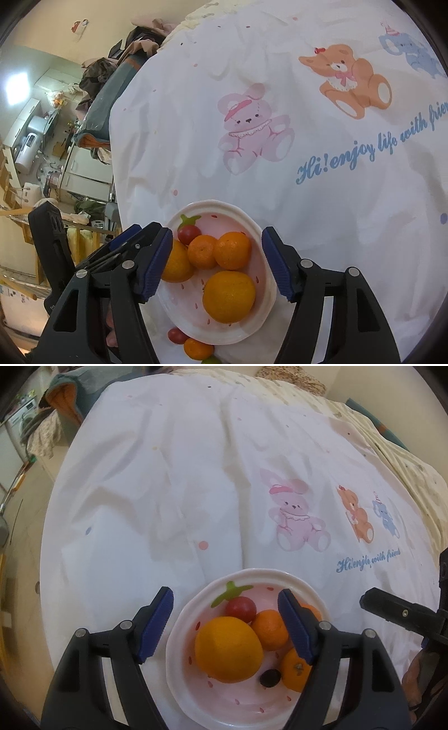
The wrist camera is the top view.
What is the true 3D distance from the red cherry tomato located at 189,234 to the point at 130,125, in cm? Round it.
approx. 34 centimeters
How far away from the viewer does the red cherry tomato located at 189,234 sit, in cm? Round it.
approx. 22 centimeters
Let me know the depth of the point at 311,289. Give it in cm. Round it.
approx. 6 centimeters
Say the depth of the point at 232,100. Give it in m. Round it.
approx. 0.26 meters
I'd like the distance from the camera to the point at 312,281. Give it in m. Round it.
approx. 0.06 meters
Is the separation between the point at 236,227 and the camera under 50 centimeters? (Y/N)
Y
